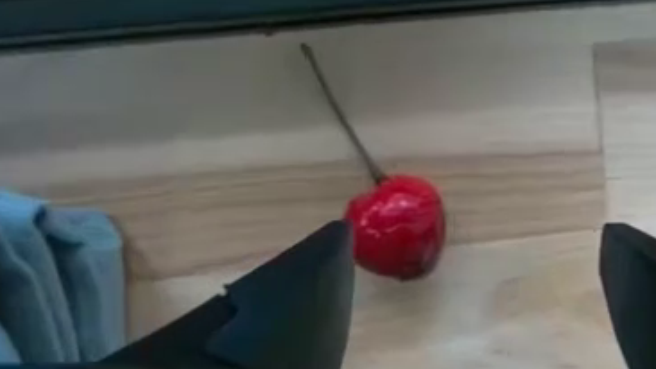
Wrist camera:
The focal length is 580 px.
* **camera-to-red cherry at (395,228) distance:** 0.12 m.
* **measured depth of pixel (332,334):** 0.09 m.
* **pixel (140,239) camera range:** 0.14 m.
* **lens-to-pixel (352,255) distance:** 0.10 m.
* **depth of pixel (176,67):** 0.13 m.
